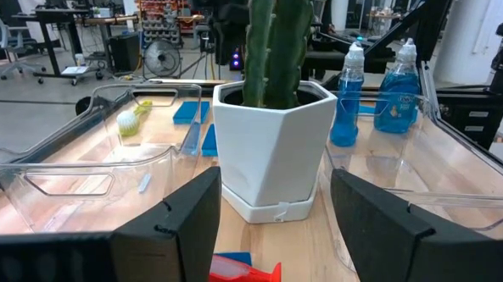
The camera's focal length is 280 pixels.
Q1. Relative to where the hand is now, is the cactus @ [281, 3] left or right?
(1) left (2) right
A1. (2)

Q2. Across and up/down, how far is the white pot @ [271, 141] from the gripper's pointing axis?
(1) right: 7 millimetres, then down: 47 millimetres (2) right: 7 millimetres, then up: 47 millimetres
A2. (1)

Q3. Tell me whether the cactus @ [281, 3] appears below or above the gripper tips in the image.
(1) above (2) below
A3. (1)

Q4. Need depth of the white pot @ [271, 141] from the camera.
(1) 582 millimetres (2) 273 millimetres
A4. (2)

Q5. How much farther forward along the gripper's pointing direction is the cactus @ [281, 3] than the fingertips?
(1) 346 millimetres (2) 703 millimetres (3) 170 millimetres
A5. (3)

